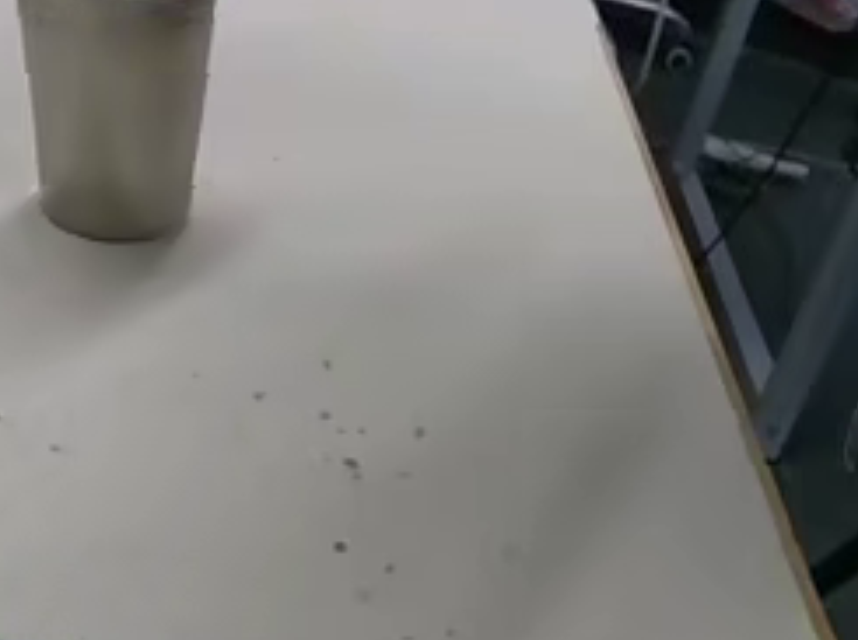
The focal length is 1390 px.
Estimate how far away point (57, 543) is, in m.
0.305
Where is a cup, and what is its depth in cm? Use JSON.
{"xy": [113, 40], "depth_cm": 38.8}
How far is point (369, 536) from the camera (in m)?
0.325
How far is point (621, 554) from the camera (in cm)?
33.6
